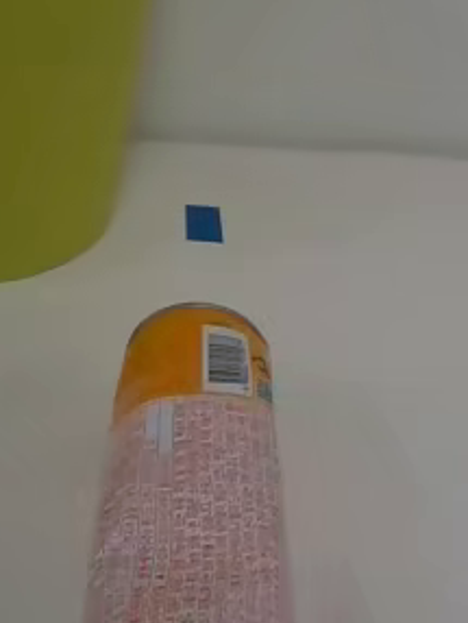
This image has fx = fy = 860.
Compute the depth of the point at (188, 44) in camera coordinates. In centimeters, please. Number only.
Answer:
49.9
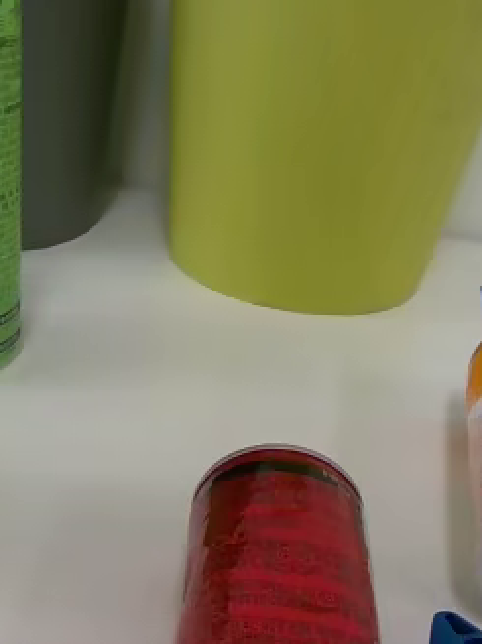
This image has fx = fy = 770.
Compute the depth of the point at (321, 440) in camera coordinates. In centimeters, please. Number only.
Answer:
32.3
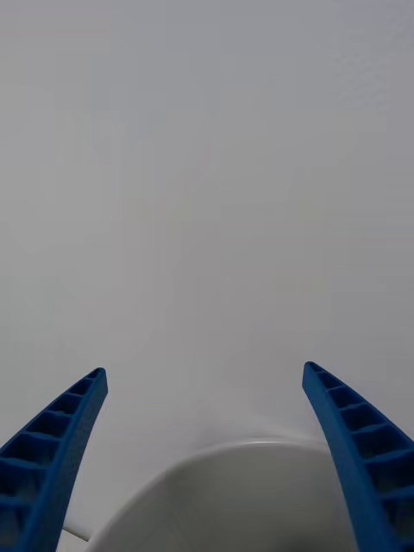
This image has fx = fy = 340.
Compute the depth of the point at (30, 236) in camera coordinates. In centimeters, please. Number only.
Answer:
26.6
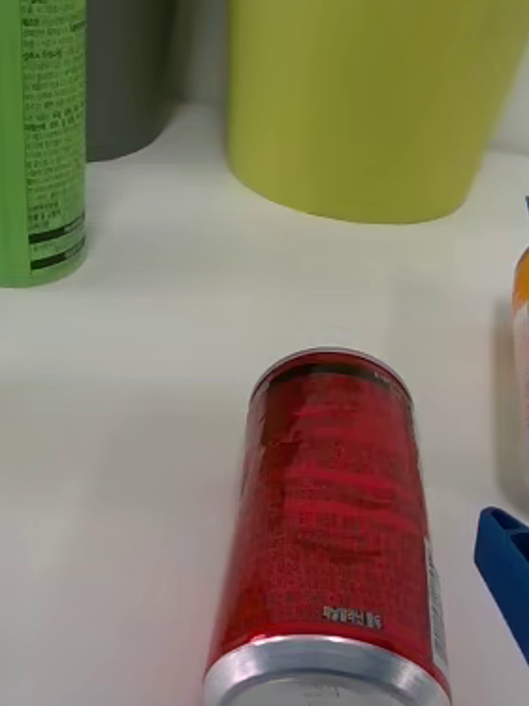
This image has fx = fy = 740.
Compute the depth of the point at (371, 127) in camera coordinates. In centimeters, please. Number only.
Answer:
39.2
